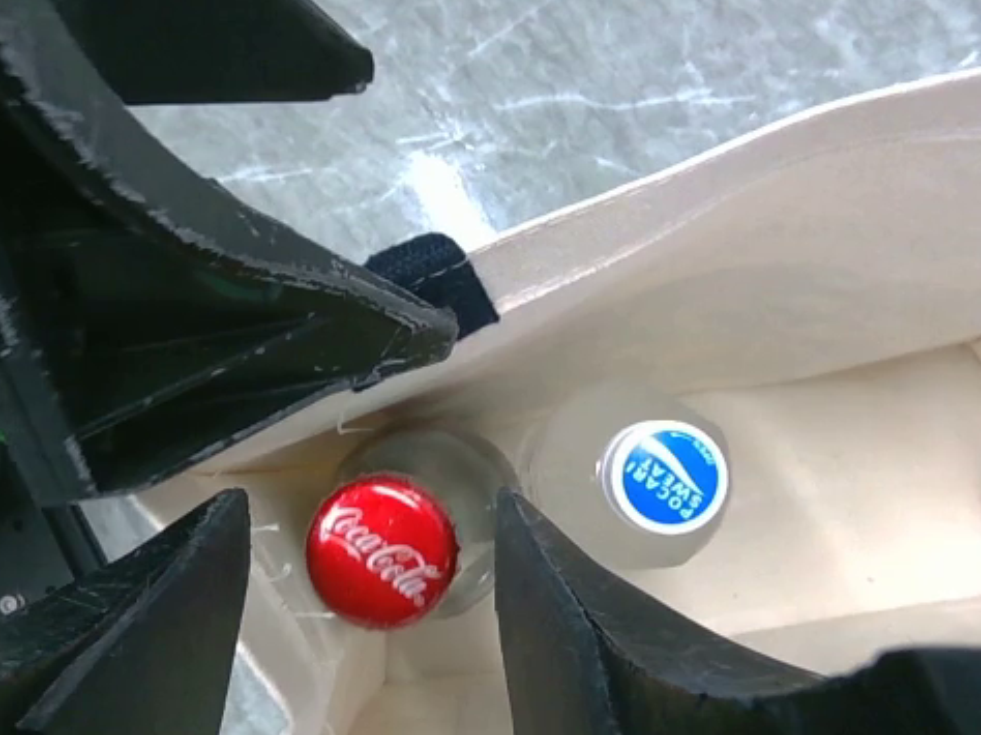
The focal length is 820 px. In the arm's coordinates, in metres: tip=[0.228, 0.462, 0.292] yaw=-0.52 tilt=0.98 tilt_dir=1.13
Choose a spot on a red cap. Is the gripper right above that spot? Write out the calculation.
Red cap: pixel (383, 547)
Going straight down, the gripper lands at: (367, 508)
Error right in the picture ≈ 0.004 m
Error up in the picture ≈ -0.007 m
Picture right, in the arm's axes = (cos(yaw), sin(yaw)) = (cos(-0.52), sin(-0.52)) = (0.868, -0.497)
Picture up, in the arm's axes = (-sin(yaw), cos(yaw)) = (0.497, 0.868)
Move = error right × picture right + error up × picture up = 0.004 × (0.868, -0.497) + (-0.007) × (0.497, 0.868) = (0.000, -0.008) m
New position = tip + move = (0.228, 0.462) + (0.000, -0.008) = (0.228, 0.454) m
Length of the move = √(0.000² + (-0.008)²) = 0.008 m
Lined up (within 0.02 m)? 0.008 < 0.02, so yes
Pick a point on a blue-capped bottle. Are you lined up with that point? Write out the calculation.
Blue-capped bottle: pixel (626, 473)
Going straight down, the gripper lands at: (367, 508)
Error right in the picture ≈ 0.056 m
Error up in the picture ≈ 0.008 m
Picture right, in the arm's axes = (cos(yaw), sin(yaw)) = (cos(-0.52), sin(-0.52)) = (0.868, -0.497)
Picture up, in the arm's axes = (-sin(yaw), cos(yaw)) = (0.497, 0.868)
Move = error right × picture right + error up × picture up = 0.056 × (0.868, -0.497) + 0.008 × (0.497, 0.868) = (0.053, -0.021) m
New position = tip + move = (0.228, 0.462) + (0.053, -0.021) = (0.281, 0.441) m
Length of the move = √(0.053² + (-0.021)²) = 0.057 m
Lined up (within 0.02 m)? 0.057 ≥ 0.02, so no
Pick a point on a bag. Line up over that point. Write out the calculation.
Bag: pixel (828, 278)
Going straight down, the gripper lands at: (367, 508)
Error right in the picture ≈ 0.130 m
Error up in the picture ≈ 0.072 m
Picture right, in the arm's axes = (cos(yaw), sin(yaw)) = (cos(-0.52), sin(-0.52)) = (0.868, -0.497)
Picture up, in the arm's axes = (-sin(yaw), cos(yaw)) = (0.497, 0.868)
Move = error right × picture right + error up × picture up = 0.130 × (0.868, -0.497) + 0.072 × (0.497, 0.868) = (0.149, -0.002) m
New position = tip + move = (0.228, 0.462) + (0.149, -0.002) = (0.377, 0.460) m
Length of the move = √(0.149² + (-0.002)²) = 0.149 m
Lined up to begin with (within 0.02 m)? 0.149 ≥ 0.02, so no
